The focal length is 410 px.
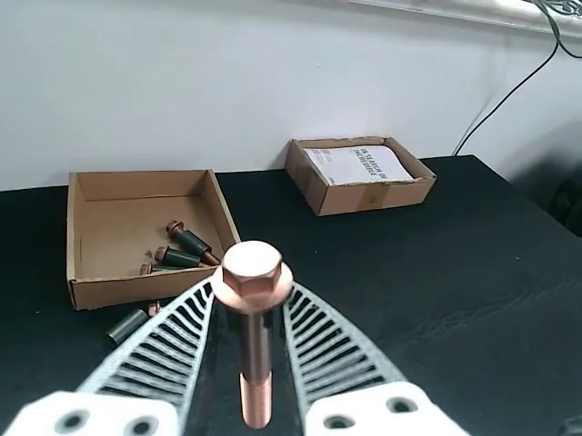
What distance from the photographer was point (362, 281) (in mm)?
469

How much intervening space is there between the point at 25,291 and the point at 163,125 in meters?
0.224

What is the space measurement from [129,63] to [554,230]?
654 mm

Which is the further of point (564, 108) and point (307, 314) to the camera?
point (564, 108)

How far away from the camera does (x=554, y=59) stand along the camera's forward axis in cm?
70.5

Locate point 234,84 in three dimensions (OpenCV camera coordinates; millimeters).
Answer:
(-68, -156, 484)

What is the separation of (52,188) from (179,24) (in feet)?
0.759

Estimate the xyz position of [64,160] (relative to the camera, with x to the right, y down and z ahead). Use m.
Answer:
(-0.251, -0.062, 0.455)

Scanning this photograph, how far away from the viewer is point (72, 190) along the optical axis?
41.0 centimetres

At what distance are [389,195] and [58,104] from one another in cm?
40.7

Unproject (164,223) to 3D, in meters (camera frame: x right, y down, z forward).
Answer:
(-0.142, 0.008, 0.458)

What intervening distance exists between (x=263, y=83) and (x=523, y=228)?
17.93 inches

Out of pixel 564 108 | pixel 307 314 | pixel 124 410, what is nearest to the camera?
pixel 124 410

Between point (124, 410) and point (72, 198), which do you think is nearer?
point (124, 410)

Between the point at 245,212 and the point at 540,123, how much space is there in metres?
0.658

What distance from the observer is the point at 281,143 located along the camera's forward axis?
57.1 centimetres

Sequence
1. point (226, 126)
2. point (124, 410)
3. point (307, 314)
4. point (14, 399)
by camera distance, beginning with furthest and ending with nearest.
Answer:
point (226, 126)
point (14, 399)
point (307, 314)
point (124, 410)

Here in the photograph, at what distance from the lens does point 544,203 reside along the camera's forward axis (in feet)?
3.466

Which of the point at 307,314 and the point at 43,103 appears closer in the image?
the point at 307,314

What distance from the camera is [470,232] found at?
596 mm

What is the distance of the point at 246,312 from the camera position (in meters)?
0.113

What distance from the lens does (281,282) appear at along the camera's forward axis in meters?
0.118

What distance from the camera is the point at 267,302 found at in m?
0.114
